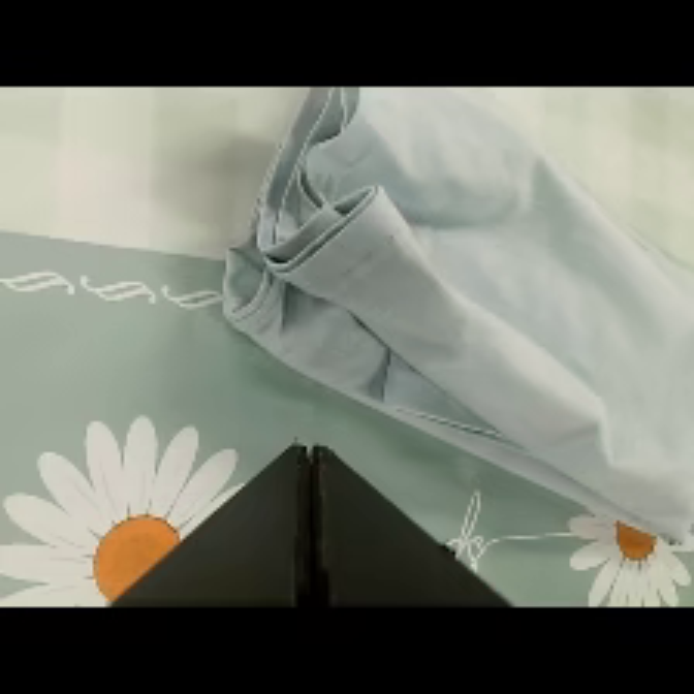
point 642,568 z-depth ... 464 mm
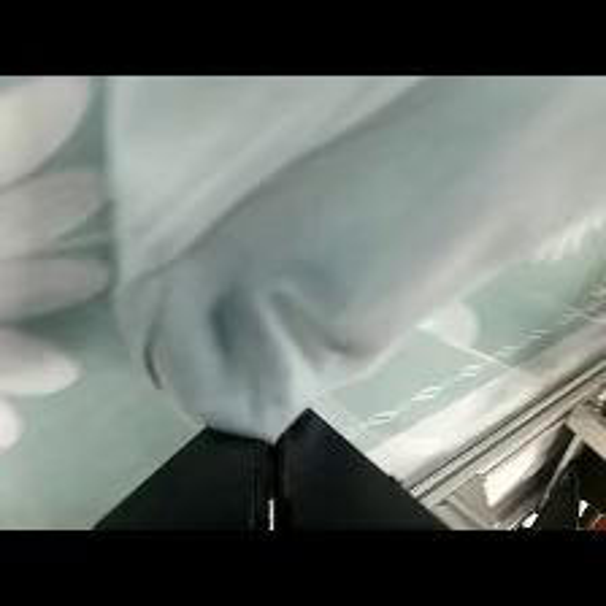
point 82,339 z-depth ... 158 mm
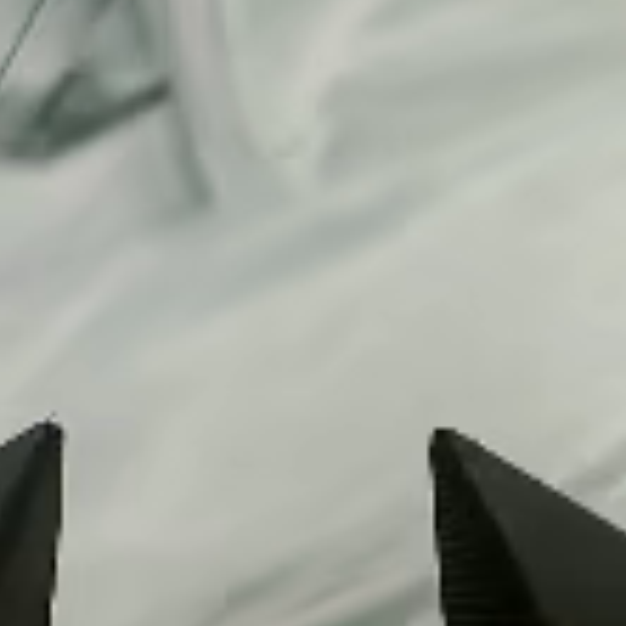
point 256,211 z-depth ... 256 mm
